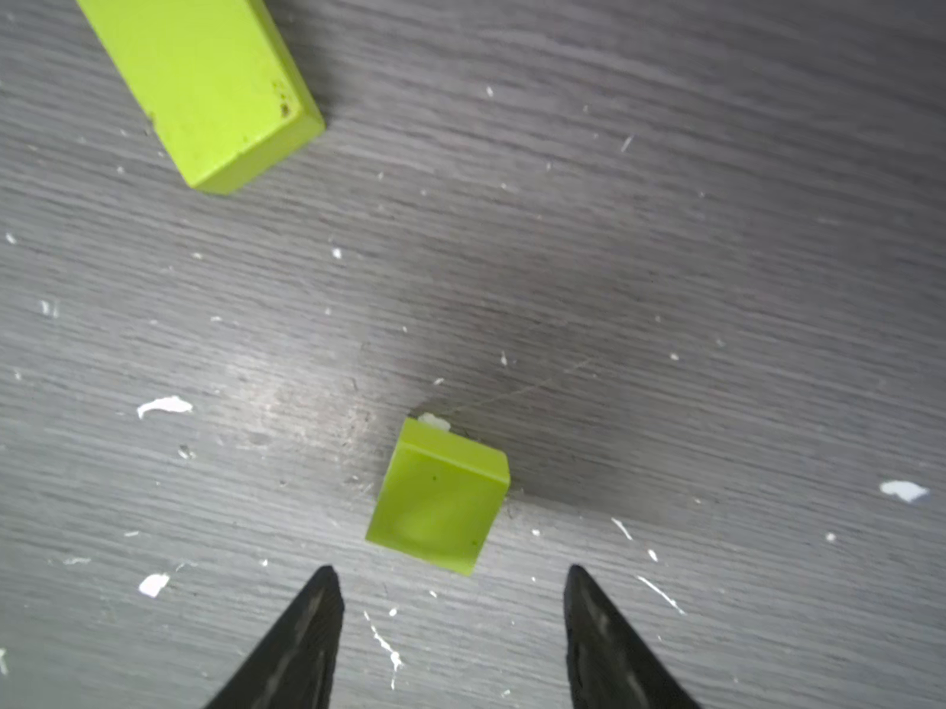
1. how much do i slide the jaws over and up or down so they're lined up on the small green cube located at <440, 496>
It needs 6 millimeters to the left and 20 millimeters up.
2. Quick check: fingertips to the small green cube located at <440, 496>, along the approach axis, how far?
I'd say 6 millimeters.
